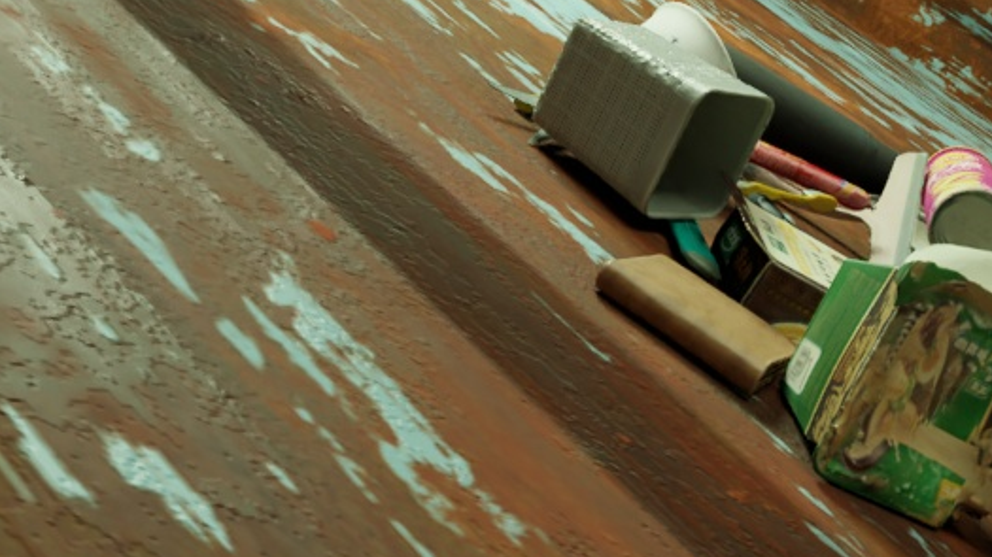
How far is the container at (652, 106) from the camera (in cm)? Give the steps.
Edge pixels: (550, 74), (742, 172)
Real span ≈ 13.6 cm
Span in the image = sqrt((742 - 550)^2 + (172 - 74)^2) = 216 px
Focal length ≈ 1730 px
Depth = focal length * real span / span in the image = 1730 * 13.6 / 216 = 108.9 cm
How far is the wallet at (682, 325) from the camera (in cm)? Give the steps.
Edge pixels: (612, 259), (780, 377)
Real span ≈ 11.0 cm
Span in the image = sqrt((780 - 612)^2 + (377 - 259)^2) = 205 px
Depth = focal length * real span / span in the image = 1730 * 11.0 / 205 = 92.8 cm
